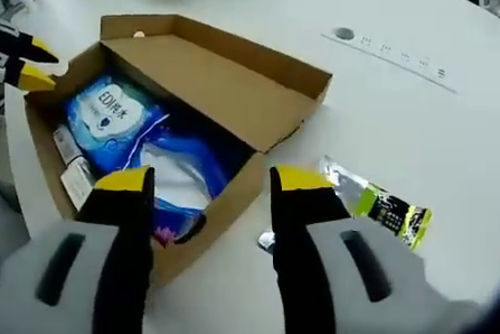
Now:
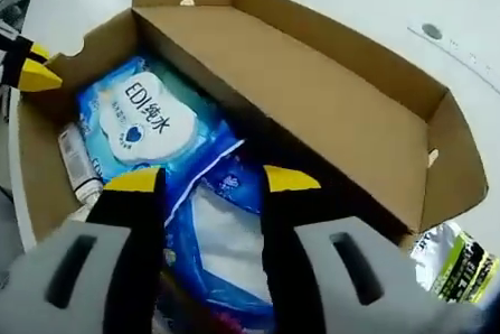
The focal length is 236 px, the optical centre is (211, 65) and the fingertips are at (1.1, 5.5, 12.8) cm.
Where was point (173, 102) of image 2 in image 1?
[129, 101]
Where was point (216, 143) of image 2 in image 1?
[153, 117]
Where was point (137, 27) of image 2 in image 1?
[104, 54]
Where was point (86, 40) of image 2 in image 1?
[70, 65]
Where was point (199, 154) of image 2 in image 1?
[144, 125]
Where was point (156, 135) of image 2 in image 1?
[119, 120]
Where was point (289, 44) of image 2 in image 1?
[211, 58]
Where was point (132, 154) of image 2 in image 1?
[104, 133]
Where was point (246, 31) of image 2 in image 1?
[181, 53]
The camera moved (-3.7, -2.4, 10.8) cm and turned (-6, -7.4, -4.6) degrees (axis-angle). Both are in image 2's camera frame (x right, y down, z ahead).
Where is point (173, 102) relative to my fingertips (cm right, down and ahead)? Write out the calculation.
Same point in image 1: (129, 101)
Lens distortion: small
Corrected for the turn = (129, 101) rotated by (6, 7.4, 4.6) degrees = (161, 70)
Parallax in y = 70 - 102 = -32 px
Pixels from centre = 70 - 65 = 5 px
Depth = (focal length * move down - pixels from centre * move ahead) / parallax = (236 * (-2.4) - 5 * 10.8) / (-32) = (-566.4 - 54) / (-32) = -620.4 / (-32) = 19.4 cm
Right of the camera = (x - centre x) * depth / focal length = (173 - 211) * 19.4 / 236 = -3.1 cm
Down from the camera = (y - centre y) * depth / focal length = (102 - 65) * 19.4 / 236 = 3.0 cm
Offset = (right, down, depth) - fingertips = (-3.1, 3.0, 19.4) - (1.1, 5.5, 12.8) = (-4.2, -2.5, 6.6) cm
Between the fingers? no
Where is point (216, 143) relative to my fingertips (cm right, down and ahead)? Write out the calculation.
Same point in image 1: (153, 117)
Lens distortion: small
Corrected for the turn = (153, 117) rotated by (6, 7.4, 4.6) degrees = (182, 87)
Parallax in y = 87 - 143 = -56 px
Pixels from centre = 87 - 65 = 22 px
Depth = (focal length * move down - pixels from centre * move ahead) / parallax = (236 * (-2.4) - 22 * 10.8) / (-56) = (-566.4 - 237.6) / (-56) = -804 / (-56) = 14.4 cm
Right of the camera = (x - centre x) * depth / focal length = (216 - 211) * 14.4 / 236 = 0.3 cm
Down from the camera = (y - centre y) * depth / focal length = (143 - 65) * 14.4 / 236 = 4.8 cm
Offset = (right, down, depth) - fingertips = (0.3, 4.8, 14.4) - (1.1, 5.5, 12.8) = (-0.8, -0.7, 1.6) cm
Between the fingers? no
